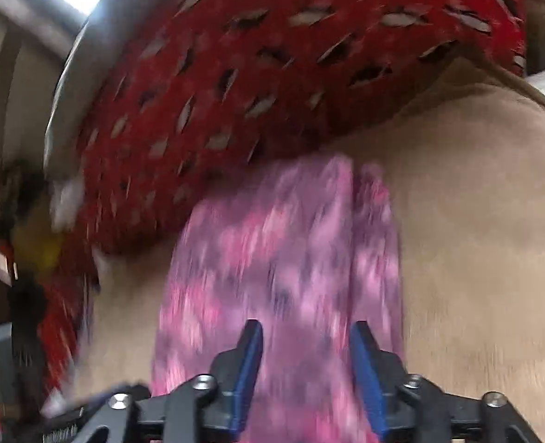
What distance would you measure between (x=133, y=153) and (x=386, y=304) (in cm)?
47.5

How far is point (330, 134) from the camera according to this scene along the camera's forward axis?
326mm

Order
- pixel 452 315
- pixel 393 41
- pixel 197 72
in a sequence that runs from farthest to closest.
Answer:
pixel 197 72, pixel 393 41, pixel 452 315

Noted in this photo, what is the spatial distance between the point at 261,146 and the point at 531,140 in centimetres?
34.7

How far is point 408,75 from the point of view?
11.05 inches

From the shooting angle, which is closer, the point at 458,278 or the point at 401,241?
the point at 458,278

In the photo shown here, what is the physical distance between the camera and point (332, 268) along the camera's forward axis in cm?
17.2

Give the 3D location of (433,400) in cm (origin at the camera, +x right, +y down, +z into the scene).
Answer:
(4.2, 4.7, 5.6)

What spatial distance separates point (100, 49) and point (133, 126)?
5.81 inches

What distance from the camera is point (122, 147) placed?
0.452 metres

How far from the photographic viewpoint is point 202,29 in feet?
0.935

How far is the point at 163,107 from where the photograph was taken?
38.1cm

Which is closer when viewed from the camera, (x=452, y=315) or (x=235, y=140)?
(x=452, y=315)

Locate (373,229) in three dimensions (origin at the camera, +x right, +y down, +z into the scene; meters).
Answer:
(0.068, 0.005, 0.186)

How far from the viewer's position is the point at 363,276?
0.546 feet

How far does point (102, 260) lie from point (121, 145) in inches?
19.50

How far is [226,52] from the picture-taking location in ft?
1.009

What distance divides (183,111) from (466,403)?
0.433 m

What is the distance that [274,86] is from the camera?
1.108 feet

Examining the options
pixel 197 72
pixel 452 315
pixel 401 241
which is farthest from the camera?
pixel 197 72

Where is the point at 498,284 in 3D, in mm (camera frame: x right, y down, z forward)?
(112, 29, 108)

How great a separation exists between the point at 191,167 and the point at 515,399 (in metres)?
0.492
